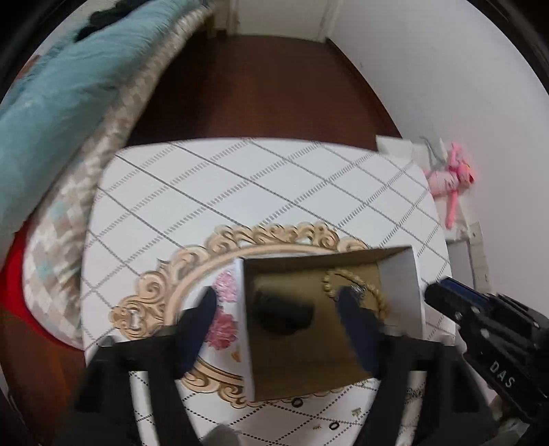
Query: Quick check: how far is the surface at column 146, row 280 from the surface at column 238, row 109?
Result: Estimated: 94.8 cm.
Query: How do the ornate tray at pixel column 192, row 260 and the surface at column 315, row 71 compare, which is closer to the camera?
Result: the ornate tray at pixel column 192, row 260
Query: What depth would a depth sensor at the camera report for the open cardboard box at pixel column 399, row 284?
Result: 20.2 cm from the camera.
